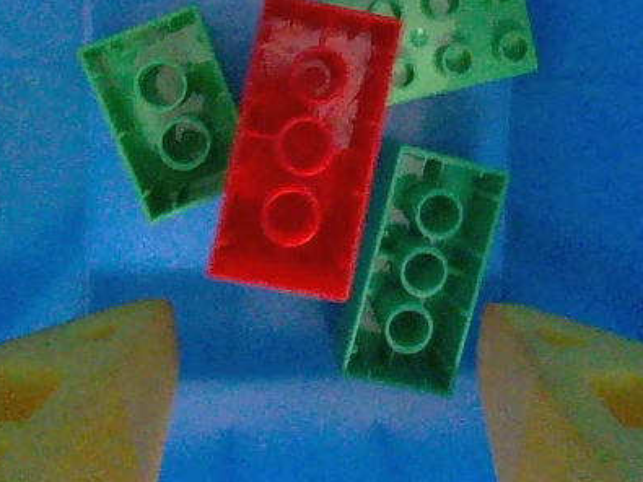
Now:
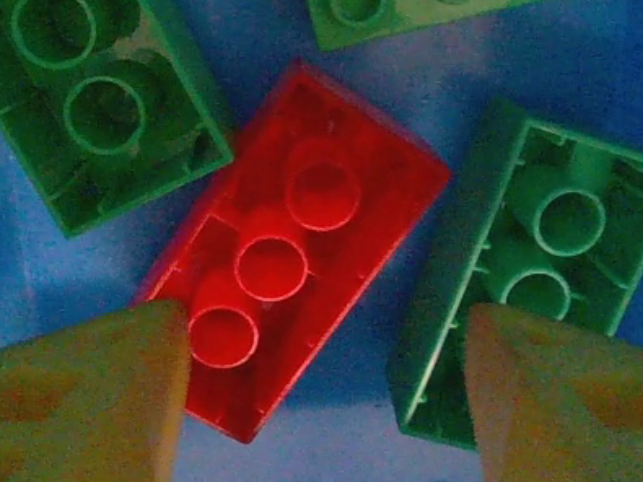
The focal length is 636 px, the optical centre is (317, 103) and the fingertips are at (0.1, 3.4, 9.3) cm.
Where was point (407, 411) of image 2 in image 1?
[344, 360]
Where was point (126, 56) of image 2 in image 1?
[200, 107]
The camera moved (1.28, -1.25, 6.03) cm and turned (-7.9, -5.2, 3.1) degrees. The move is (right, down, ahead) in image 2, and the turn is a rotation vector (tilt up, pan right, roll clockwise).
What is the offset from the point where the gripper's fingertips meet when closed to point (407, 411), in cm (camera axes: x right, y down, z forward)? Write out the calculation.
In image 1: (344, 360)
Lens distortion: small
Without the rotation = (344, 360) rotated by (7.9, 5.2, -3.1) degrees = (411, 261)
Shift in y = 261 − 411 = -150 px
Pixels from centre = 261 − 103 = 158 px
Depth = (focal length × move down − pixels from centre × move ahead) ÷ shift = (636 × (-1.25) − 158 × 6.03) ÷ (-150) = (-795 − 952.74) ÷ (-150) = -1747.74 ÷ (-150) = 11.7 cm
Right of the camera = (x − centre x) × depth ÷ focal length = (407 − 317) × 11.7 ÷ 636 = 1.7 cm
Down from the camera = (y − centre y) × depth ÷ focal length = (411 − 103) × 11.7 ÷ 636 = 5.7 cm
Offset = (right, down, depth) − fingertips = (1.7, 5.7, 11.7) − (0.1, 3.4, 9.3) = (1.6, 2.3, 2.4) cm
Would the fingertips close on that exact spot? no
